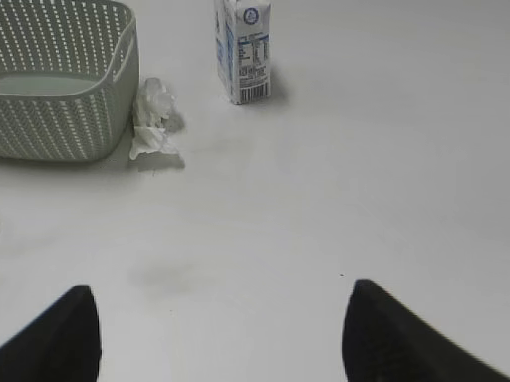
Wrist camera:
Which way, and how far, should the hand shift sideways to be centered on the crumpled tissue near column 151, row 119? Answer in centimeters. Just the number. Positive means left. 6.2
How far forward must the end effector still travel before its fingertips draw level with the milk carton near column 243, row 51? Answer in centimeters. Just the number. 37.5
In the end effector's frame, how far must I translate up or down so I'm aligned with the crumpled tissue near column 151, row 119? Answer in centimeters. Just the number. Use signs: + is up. -3.3
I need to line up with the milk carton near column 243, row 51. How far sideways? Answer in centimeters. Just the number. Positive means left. -2.6
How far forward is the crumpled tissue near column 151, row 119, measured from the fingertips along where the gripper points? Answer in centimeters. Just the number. 37.1
